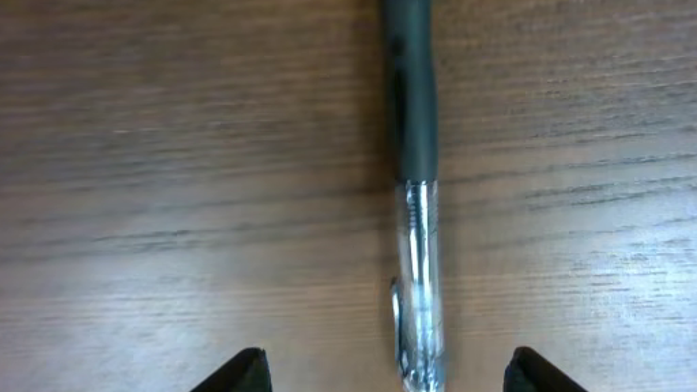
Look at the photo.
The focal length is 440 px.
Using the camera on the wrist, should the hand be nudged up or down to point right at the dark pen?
Up
